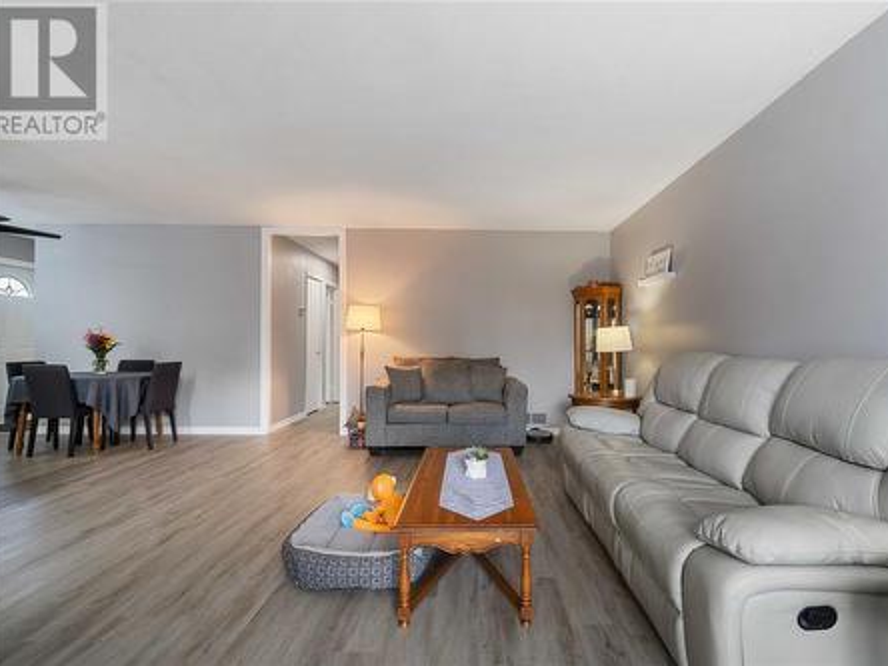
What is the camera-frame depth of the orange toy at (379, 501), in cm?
221.9
